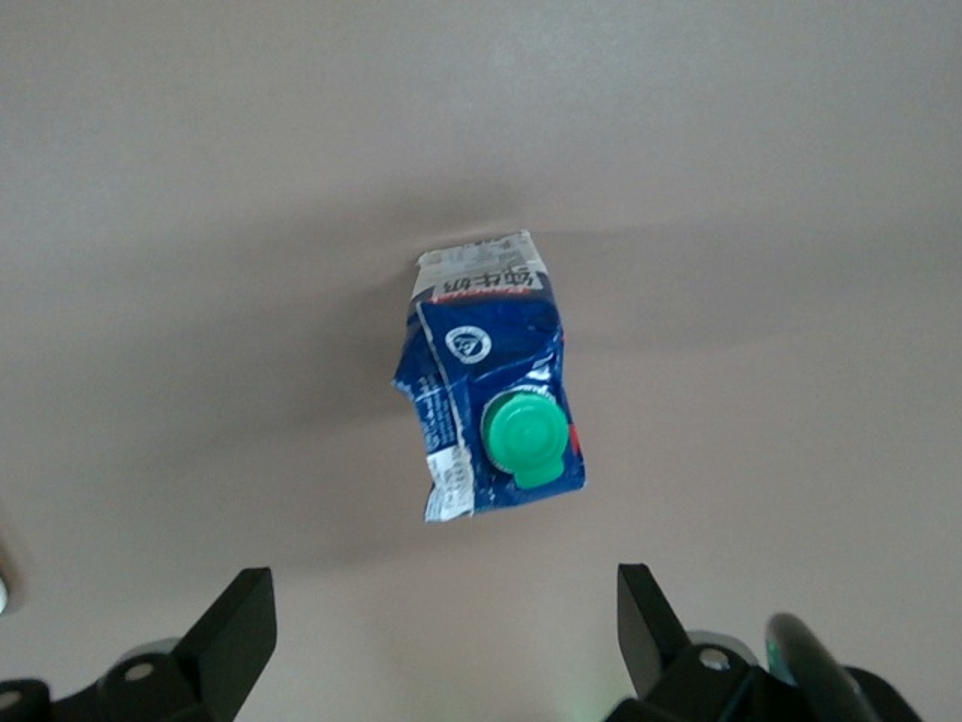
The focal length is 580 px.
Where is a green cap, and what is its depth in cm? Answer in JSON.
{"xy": [522, 427], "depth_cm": 21.5}
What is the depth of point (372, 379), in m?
0.42
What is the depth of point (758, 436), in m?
0.44
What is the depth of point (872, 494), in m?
0.47
